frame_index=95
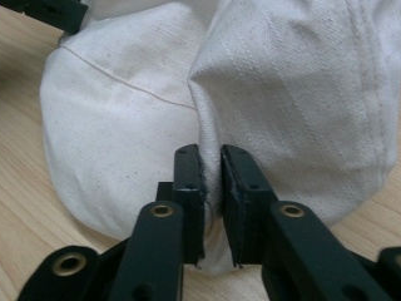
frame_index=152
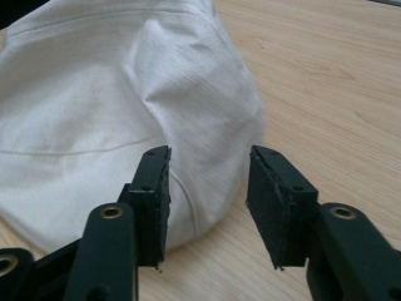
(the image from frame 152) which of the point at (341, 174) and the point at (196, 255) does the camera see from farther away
point at (341, 174)
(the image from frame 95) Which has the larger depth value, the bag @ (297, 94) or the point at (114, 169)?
point at (114, 169)
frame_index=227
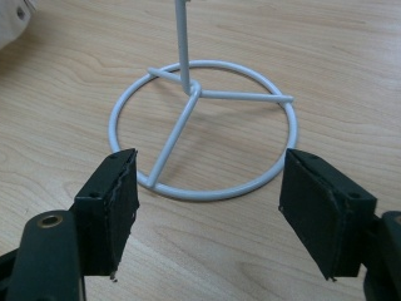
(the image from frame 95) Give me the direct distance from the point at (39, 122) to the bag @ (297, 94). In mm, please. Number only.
171
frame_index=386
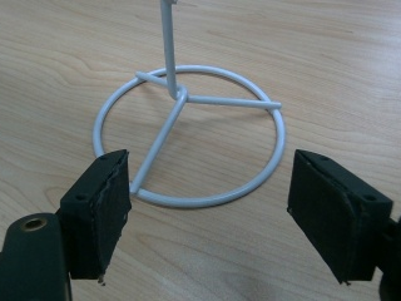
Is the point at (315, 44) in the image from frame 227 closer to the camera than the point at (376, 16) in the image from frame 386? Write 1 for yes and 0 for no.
1
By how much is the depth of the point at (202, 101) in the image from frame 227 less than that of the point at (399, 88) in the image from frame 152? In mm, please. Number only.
49
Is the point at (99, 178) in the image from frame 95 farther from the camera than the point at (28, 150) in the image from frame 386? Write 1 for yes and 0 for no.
0
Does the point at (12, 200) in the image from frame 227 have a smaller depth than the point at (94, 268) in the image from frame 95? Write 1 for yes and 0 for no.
0
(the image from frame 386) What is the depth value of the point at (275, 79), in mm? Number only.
237
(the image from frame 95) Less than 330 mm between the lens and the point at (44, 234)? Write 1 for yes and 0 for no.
1
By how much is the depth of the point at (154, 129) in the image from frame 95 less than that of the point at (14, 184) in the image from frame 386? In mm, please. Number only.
32
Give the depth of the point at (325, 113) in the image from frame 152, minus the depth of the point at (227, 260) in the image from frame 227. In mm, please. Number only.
101
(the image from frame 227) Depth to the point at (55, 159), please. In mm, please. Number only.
182
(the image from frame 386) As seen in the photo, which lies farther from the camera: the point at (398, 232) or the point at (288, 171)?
point at (288, 171)
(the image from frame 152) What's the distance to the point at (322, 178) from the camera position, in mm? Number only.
200
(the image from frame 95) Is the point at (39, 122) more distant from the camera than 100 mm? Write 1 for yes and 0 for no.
1
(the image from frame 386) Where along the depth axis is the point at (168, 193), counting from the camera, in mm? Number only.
163
